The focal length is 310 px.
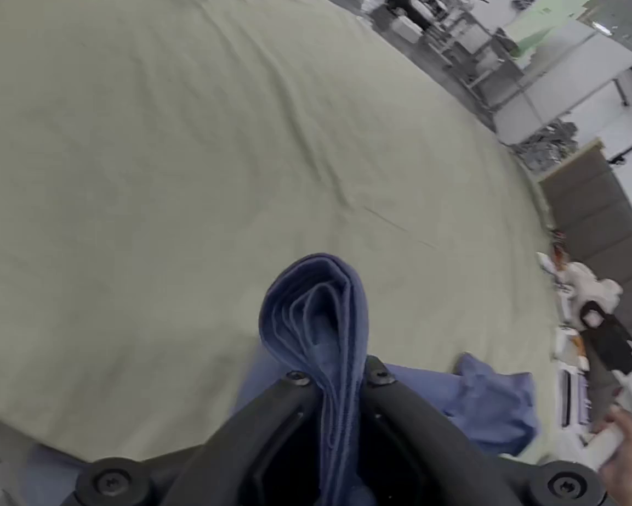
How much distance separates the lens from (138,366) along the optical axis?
210 millimetres

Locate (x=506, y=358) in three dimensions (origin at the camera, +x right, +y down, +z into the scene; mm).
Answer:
(341, 202, 479)

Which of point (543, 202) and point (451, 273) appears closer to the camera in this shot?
point (451, 273)

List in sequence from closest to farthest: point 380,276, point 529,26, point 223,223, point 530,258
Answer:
1. point 223,223
2. point 380,276
3. point 530,258
4. point 529,26

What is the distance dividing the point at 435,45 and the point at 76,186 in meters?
4.26

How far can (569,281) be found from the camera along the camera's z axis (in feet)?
2.60

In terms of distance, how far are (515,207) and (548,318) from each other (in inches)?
13.97

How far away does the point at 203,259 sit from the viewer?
0.27m

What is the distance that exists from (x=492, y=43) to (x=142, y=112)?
4.42 meters

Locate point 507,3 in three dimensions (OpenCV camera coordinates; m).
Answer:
(3.194, -4.196, 3.398)

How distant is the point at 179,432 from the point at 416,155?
0.59 metres

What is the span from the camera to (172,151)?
294 mm

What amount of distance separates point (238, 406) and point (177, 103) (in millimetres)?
328

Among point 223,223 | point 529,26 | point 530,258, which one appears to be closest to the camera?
point 223,223

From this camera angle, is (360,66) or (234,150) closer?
(234,150)

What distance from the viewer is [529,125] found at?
238.3 cm

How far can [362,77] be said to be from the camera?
1.983ft

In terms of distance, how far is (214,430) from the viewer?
0.22 metres

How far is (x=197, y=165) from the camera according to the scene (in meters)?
0.30

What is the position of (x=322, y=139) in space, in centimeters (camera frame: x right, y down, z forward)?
(0.7, -16.6, 43.3)

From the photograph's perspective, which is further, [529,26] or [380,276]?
[529,26]

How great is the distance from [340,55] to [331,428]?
713 mm

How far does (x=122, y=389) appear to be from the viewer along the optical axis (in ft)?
0.64
